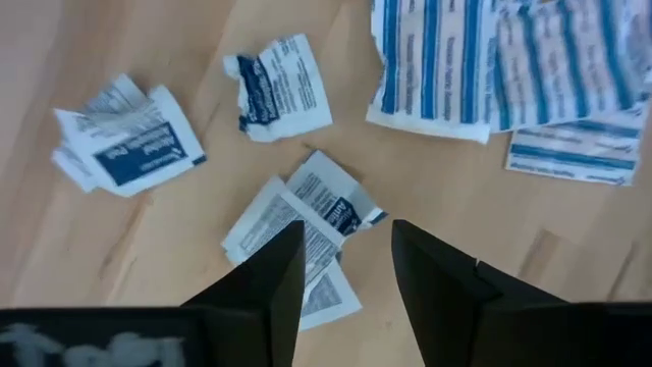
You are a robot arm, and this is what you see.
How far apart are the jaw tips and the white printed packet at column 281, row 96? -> About 78 mm.
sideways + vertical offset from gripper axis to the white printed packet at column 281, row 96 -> 30 mm left, then 39 mm up.
